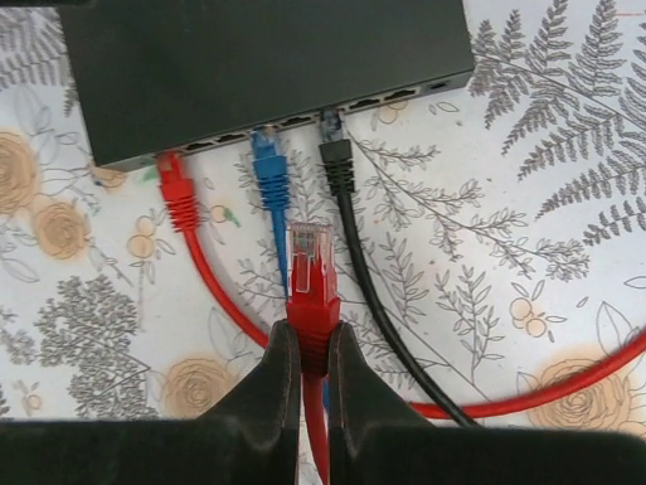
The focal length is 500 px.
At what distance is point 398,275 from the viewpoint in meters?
0.219

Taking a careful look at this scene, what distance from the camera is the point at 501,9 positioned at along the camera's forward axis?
0.680 ft

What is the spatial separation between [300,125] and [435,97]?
0.192 ft

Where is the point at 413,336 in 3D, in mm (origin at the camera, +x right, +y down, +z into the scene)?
(40, 42, 219)

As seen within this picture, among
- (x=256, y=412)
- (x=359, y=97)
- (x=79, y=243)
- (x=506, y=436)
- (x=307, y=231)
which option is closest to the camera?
(x=506, y=436)

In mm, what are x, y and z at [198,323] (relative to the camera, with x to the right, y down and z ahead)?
(-59, 38, 233)

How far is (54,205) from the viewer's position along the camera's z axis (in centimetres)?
24.0

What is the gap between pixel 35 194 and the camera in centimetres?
24.1

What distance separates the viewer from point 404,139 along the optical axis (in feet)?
0.707

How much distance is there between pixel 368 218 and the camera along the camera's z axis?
0.720ft

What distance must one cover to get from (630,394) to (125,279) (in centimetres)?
23.5

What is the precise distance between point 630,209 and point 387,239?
0.101 metres

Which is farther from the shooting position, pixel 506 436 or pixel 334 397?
pixel 334 397

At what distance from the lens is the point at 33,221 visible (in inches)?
9.55

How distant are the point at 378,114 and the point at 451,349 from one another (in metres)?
0.108

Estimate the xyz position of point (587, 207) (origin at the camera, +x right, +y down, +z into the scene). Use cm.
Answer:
(11.0, -1.5, 20.6)

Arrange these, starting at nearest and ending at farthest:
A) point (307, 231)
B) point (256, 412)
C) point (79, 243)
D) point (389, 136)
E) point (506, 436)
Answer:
1. point (506, 436)
2. point (256, 412)
3. point (307, 231)
4. point (389, 136)
5. point (79, 243)

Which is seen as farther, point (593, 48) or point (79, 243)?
point (79, 243)

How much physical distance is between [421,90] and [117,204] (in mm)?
147

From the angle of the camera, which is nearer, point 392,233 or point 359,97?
point 359,97

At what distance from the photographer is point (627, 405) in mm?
208

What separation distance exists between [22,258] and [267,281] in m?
0.126

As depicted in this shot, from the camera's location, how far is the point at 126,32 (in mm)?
205
